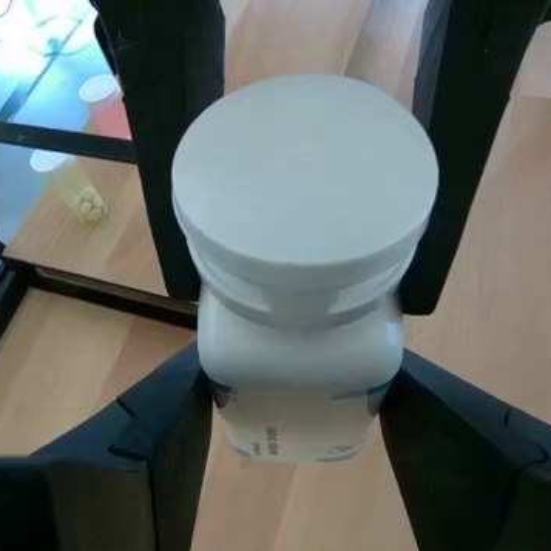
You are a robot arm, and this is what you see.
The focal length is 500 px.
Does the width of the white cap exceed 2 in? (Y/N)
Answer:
N.
